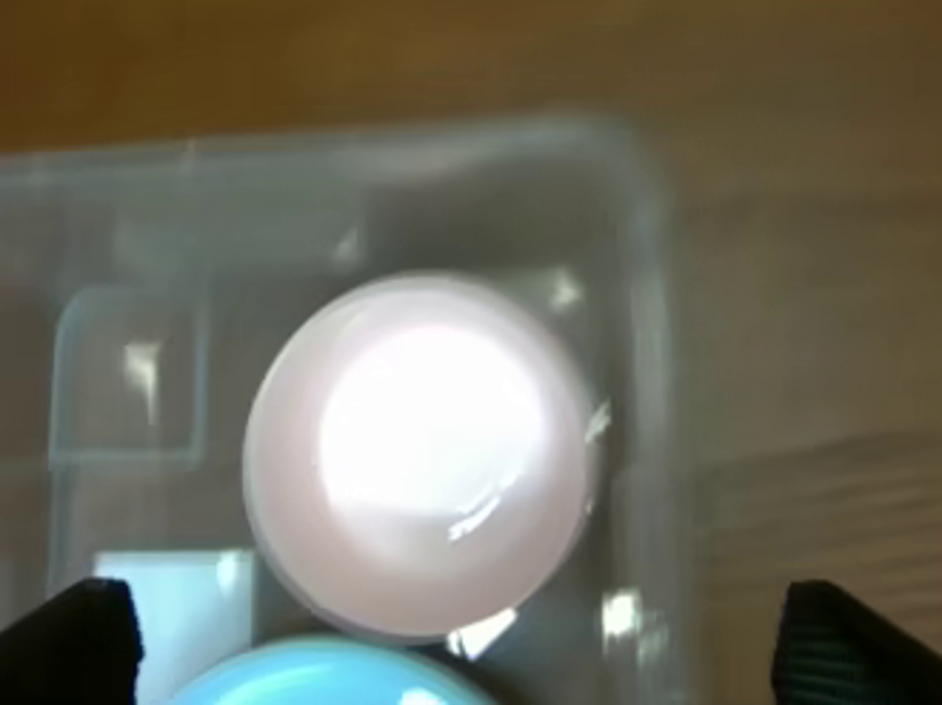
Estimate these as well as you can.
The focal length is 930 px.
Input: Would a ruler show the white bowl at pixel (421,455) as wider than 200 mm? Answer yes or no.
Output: No.
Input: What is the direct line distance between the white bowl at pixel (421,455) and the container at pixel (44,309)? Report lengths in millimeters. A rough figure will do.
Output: 199
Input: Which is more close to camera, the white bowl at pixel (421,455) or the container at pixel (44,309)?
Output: white bowl
